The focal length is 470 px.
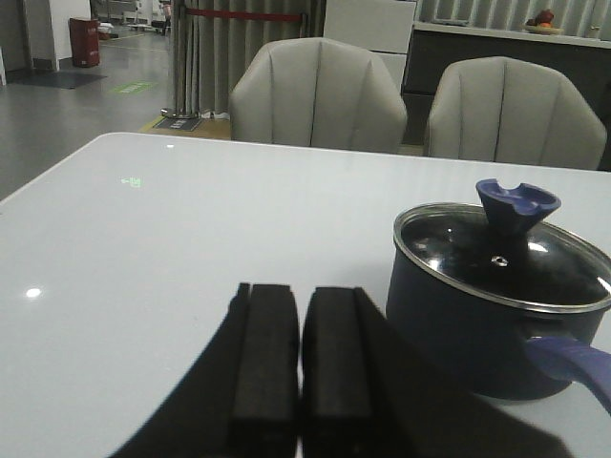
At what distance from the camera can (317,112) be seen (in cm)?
135.9

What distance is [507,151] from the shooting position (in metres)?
1.35

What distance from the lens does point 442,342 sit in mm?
345

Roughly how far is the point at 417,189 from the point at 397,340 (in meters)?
0.68

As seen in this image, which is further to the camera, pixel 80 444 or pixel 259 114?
pixel 259 114

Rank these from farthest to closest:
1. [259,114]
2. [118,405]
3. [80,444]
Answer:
[259,114]
[118,405]
[80,444]

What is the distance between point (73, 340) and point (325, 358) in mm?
345

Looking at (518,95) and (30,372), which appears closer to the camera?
(30,372)

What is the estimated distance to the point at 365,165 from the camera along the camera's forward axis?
839mm

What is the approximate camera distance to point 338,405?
0.08 metres

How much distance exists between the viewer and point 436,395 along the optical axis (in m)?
0.07

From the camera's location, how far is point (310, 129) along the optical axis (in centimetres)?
137.0

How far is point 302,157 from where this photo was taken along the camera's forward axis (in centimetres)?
84.6

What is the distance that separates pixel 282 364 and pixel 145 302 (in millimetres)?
366

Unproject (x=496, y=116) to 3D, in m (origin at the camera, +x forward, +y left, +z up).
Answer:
(1.341, -0.542, 0.259)

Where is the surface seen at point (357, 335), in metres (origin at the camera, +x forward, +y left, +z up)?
(0.092, -0.010, -0.025)

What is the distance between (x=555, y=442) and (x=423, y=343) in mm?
313

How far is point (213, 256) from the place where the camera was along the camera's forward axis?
0.50m

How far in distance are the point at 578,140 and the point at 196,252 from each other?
3.785 feet

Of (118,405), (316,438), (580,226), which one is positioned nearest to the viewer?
(316,438)

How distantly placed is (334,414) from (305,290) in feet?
1.26

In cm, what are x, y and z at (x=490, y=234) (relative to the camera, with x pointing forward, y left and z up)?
(37.4, -14.6, -2.1)

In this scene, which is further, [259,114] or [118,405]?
[259,114]
